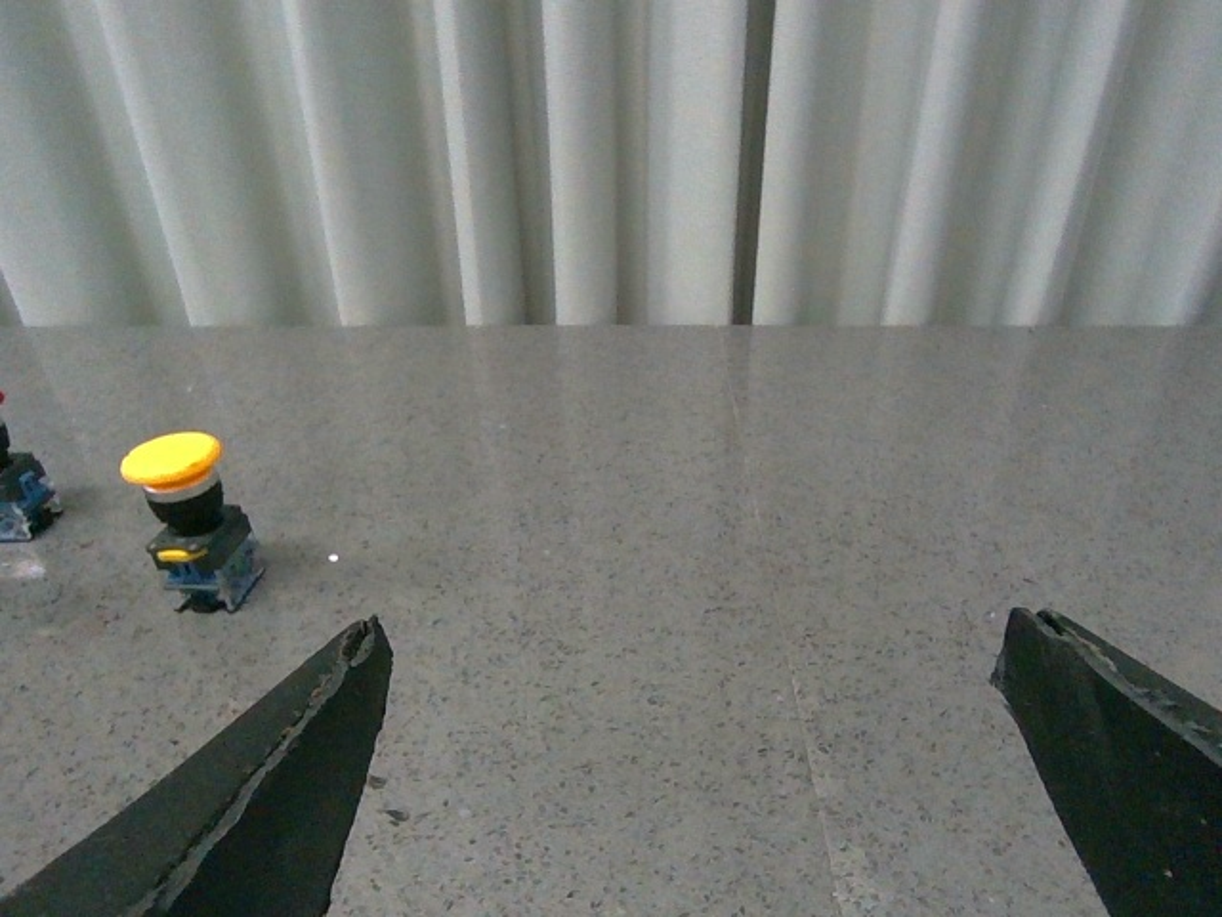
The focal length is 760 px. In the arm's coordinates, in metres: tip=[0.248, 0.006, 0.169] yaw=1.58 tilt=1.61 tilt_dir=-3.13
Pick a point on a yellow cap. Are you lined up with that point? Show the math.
Yellow cap: at (176, 459)
Where the gripper would land, going straight down: below the picture
Error right in the picture ≈ -0.192 m
Error up in the picture ≈ 0.200 m
Picture right, in the arm's axes = (cos(yaw), sin(yaw)) = (cos(1.58), sin(1.58)) = (-0.009, 1.000)
Picture up, in the arm's axes = (-sin(yaw), cos(yaw)) = (-1.000, -0.009)
Move = error right × picture right + error up × picture up = -0.192 × (-0.009, 1.000) + 0.200 × (-1.000, -0.009) = (-0.198, -0.194) m
Target = tip + move = (0.248, 0.006) + (-0.198, -0.194) = (0.050, -0.188) m
Length of the move = √((-0.198)² + (-0.194)²) = 0.277 m
Lined up (within 0.02 m)? 0.277 ≥ 0.02, so no
